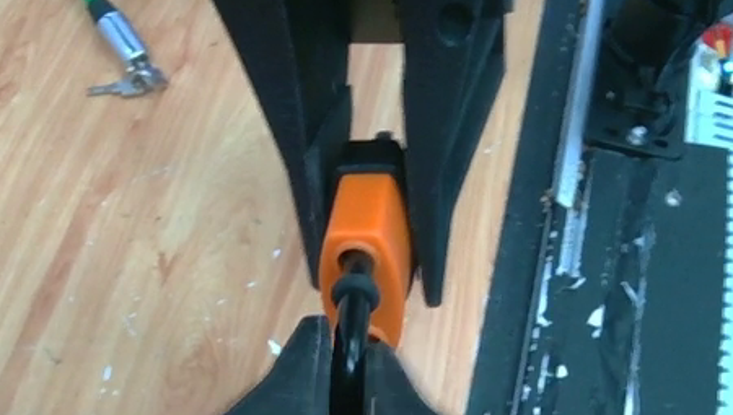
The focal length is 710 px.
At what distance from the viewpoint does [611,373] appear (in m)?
0.424

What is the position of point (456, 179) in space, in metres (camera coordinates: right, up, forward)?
(0.025, 0.007, 0.200)

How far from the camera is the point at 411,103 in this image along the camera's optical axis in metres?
0.166

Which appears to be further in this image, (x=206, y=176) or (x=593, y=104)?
(x=593, y=104)

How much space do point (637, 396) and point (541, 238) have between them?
117 millimetres

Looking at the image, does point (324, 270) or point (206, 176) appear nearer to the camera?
point (324, 270)

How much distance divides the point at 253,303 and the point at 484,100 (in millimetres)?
264

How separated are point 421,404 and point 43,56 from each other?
0.500 metres

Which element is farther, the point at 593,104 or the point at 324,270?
the point at 593,104

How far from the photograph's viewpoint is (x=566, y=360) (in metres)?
0.427

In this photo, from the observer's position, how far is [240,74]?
517 mm

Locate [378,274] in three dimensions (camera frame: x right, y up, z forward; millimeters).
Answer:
(3, -16, 163)

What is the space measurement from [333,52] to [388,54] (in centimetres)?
34.4

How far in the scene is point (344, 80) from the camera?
0.207 meters

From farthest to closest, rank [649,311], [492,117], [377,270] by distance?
[492,117] → [649,311] → [377,270]

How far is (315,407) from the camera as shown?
10.2 centimetres

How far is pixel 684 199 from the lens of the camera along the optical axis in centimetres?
48.3

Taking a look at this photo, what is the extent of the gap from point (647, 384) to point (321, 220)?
0.314m

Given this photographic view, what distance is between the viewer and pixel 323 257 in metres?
0.163

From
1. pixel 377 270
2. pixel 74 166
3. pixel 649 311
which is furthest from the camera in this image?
pixel 74 166

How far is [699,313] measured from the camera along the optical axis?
1.456 ft

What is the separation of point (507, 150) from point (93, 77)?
0.299 meters

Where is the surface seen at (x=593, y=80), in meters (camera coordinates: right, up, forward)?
(0.167, 0.092, 0.526)
